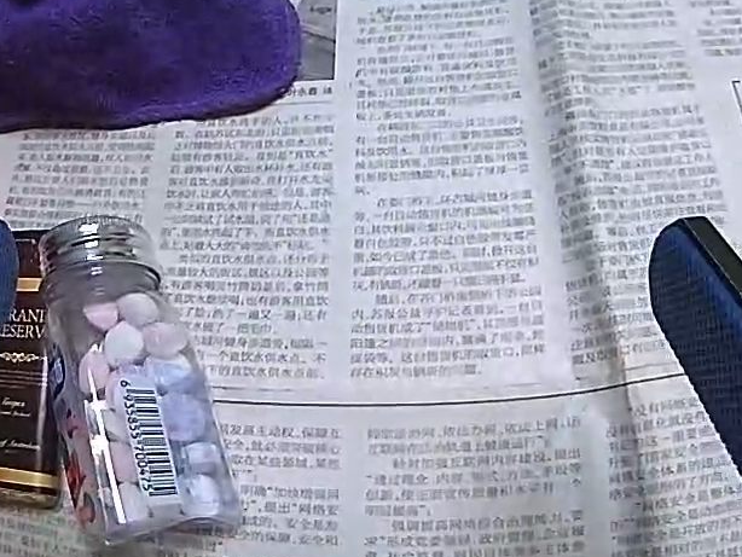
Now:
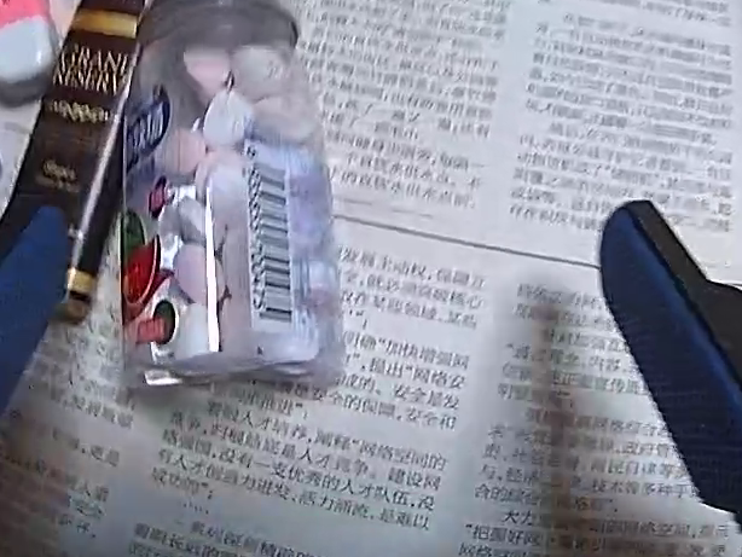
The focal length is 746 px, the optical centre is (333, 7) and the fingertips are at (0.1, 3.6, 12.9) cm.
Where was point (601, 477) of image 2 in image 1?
out of view
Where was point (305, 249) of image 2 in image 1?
[193, 435]
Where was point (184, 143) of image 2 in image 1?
[93, 367]
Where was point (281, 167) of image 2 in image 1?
[159, 381]
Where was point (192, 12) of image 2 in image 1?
[75, 278]
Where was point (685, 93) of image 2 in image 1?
[492, 243]
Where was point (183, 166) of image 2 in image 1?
[95, 385]
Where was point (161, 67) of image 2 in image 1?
[60, 321]
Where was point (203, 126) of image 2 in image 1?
[105, 352]
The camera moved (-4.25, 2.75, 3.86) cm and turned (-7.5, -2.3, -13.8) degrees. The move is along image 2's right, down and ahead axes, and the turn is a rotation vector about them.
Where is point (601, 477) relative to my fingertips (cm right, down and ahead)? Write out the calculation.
Match in image 1: out of view, so can't triangulate
Estimated depth: about 11.0 cm
Right of the camera: about 4.9 cm
Down from the camera: about 8.6 cm
From the fingertips = (right, down, depth) - fingertips = (4.9, 8.6, 11.0) - (0.1, 3.6, 12.9) = (4.8, 5.0, -1.9) cm
Would the fingertips close on that exact spot? no
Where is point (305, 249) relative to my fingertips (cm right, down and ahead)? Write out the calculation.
Match in image 1: (193, 435)
Lens distortion: too large to triangulate
Estimated depth: about 11.6 cm
Right of the camera: about -0.5 cm
Down from the camera: about 3.9 cm
From the fingertips = (right, down, depth) - fingertips = (-0.5, 3.9, 11.6) - (0.1, 3.6, 12.9) = (-0.6, 0.3, -1.3) cm
Would the fingertips close on that exact spot? yes
